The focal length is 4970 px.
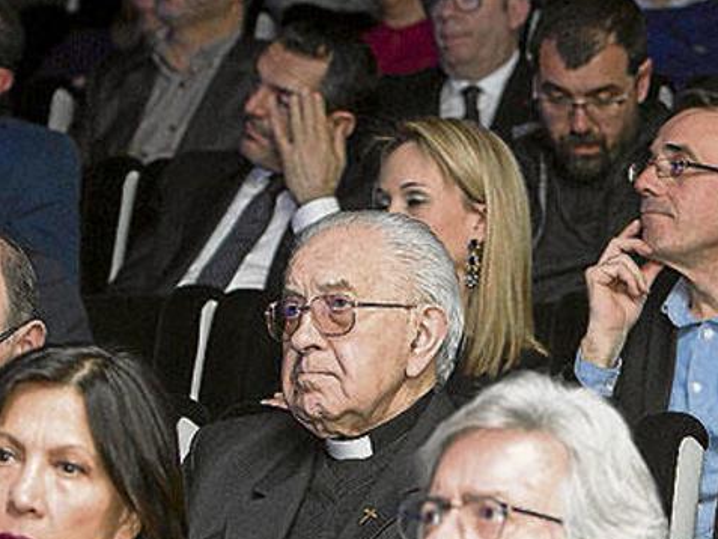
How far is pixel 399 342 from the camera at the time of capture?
27.5 ft

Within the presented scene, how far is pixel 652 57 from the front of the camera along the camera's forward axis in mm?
14735

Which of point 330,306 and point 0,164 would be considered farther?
point 0,164

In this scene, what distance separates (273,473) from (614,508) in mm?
2127

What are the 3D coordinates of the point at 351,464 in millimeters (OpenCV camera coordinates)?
(-13, 329, 8377)

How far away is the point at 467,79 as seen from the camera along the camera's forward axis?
13.9 meters

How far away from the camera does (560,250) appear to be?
11867mm

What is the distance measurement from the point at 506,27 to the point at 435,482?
757 cm

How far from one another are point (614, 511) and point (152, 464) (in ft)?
2.64

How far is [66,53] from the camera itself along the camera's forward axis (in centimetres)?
1651

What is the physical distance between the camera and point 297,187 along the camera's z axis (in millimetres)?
12334

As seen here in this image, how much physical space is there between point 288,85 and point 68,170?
605 mm

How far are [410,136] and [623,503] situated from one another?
403 cm

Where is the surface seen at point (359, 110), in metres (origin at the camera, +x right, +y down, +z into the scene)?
(0.00, -0.41, 12.70)

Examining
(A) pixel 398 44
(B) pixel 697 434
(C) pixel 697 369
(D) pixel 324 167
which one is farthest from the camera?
(A) pixel 398 44

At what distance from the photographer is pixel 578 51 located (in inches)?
477

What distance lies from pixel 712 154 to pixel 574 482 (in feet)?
12.7

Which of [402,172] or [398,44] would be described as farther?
[398,44]

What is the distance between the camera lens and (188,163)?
43.3 feet

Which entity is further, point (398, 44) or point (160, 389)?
point (398, 44)

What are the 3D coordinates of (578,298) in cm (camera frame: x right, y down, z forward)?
(47, 6, 1053)

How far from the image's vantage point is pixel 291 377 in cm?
844

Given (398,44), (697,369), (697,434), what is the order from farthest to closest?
(398,44)
(697,369)
(697,434)
